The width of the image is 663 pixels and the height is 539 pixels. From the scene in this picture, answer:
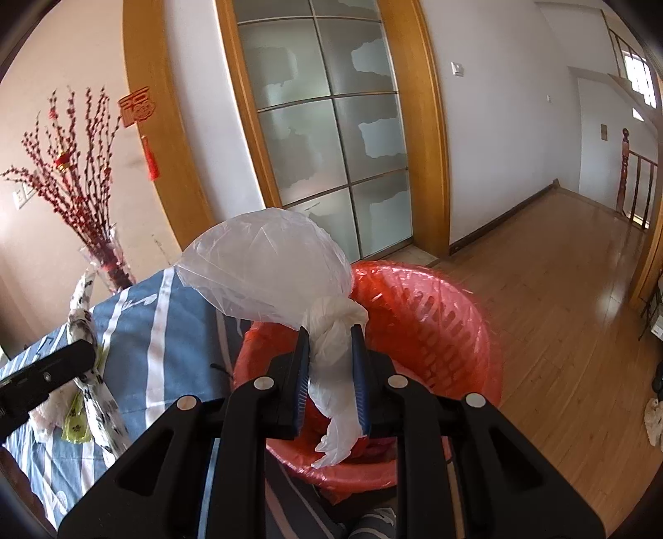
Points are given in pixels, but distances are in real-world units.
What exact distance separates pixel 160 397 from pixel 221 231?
217 mm

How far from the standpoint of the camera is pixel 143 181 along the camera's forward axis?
0.674 m

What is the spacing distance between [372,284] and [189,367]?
0.869 feet

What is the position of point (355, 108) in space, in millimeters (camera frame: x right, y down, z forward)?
(136, -877, 1197)

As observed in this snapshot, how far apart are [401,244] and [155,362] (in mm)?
1707

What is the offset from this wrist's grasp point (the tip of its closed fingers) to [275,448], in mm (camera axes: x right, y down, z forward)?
(-47, 112, 42)

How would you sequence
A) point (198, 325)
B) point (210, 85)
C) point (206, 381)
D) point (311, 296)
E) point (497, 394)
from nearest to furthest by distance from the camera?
point (311, 296) → point (497, 394) → point (206, 381) → point (198, 325) → point (210, 85)

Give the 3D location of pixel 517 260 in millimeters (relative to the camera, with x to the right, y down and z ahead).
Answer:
(1288, -64, 1424)

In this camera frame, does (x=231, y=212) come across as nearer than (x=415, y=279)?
No

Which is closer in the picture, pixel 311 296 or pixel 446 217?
pixel 311 296

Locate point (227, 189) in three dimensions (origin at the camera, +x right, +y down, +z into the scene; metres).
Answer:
(-0.374, -0.289, 0.840)

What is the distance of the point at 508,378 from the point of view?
818 mm

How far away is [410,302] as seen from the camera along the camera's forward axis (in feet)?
1.146

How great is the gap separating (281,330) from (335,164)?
117.4 cm

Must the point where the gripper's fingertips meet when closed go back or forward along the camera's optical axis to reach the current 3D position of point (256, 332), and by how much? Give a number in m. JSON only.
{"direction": "forward", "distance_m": 0.162}

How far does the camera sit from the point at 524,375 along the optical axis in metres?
0.798

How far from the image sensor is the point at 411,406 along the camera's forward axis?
2.51 inches

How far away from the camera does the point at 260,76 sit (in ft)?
3.000

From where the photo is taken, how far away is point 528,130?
156.2cm

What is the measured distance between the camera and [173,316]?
335 mm

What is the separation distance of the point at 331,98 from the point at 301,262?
1.316m

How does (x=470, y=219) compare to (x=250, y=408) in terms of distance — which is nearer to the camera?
(x=250, y=408)

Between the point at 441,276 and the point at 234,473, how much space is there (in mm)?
310

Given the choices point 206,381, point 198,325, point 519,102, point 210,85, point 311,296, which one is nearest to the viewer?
point 311,296

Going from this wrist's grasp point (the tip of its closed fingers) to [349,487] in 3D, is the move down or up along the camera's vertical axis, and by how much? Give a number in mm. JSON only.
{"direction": "down", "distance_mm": 125}

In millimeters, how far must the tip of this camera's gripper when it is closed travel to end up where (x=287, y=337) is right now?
216

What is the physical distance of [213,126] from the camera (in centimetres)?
71.5
